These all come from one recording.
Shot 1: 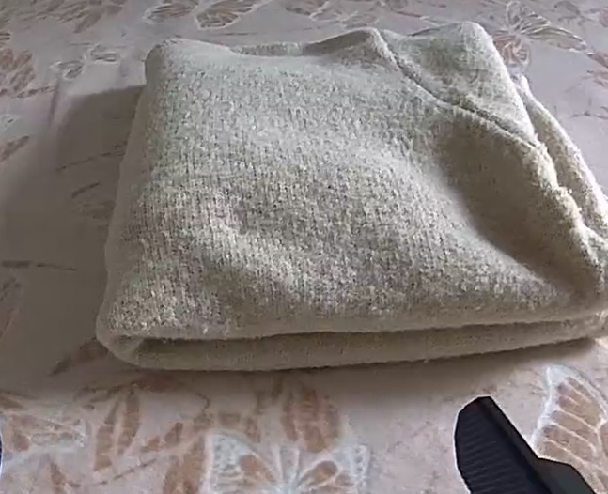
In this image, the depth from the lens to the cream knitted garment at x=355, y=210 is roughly 24.6cm.
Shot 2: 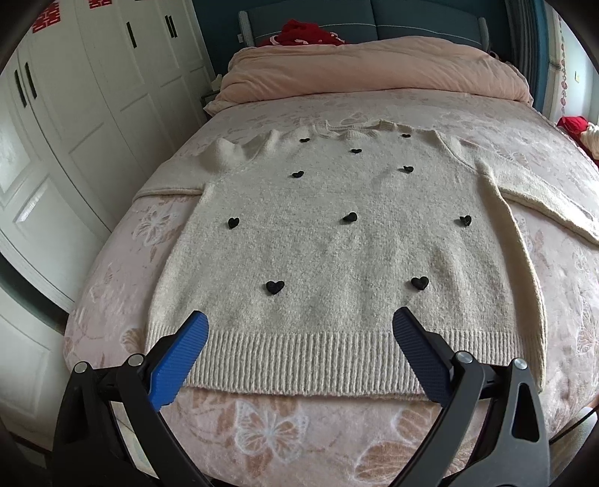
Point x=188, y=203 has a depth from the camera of 39.3cm.
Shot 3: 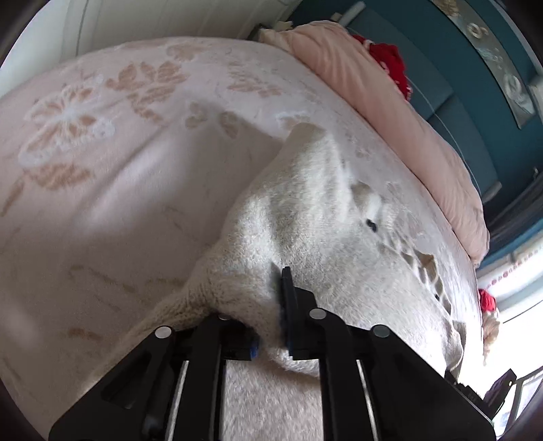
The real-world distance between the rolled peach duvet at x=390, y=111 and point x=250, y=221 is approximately 67.9cm.
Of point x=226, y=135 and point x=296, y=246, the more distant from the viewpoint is point x=226, y=135.
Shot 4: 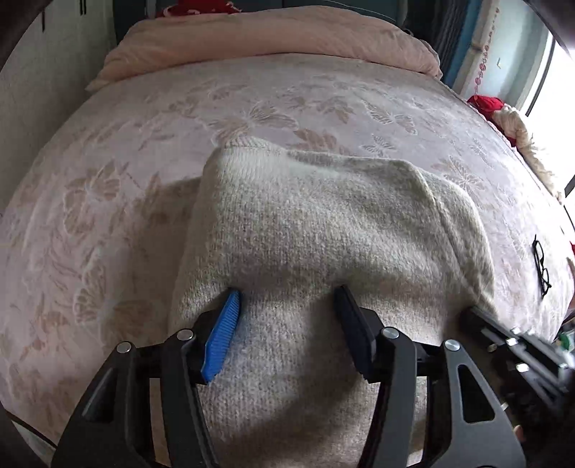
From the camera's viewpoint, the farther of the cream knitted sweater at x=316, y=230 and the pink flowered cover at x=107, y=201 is the pink flowered cover.
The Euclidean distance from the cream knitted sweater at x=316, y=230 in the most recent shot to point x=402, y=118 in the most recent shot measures 42.8cm.
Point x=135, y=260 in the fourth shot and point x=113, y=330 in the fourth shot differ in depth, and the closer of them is point x=113, y=330 in the fourth shot.
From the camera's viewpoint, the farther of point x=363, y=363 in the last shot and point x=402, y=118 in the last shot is point x=402, y=118 in the last shot.
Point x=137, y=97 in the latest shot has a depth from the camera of 39.0cm.
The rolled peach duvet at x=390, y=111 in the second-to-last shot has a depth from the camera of 53.4cm.
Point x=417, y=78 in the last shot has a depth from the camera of 74.2cm.
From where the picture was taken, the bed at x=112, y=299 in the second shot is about 27.0cm away.
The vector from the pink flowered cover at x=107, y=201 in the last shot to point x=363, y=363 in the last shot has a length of 30.2cm.
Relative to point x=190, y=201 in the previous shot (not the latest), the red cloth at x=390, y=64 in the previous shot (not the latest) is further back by 56.1cm.
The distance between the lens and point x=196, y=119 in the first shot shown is 28.3cm.
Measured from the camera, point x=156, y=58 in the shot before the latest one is 17.2cm away.
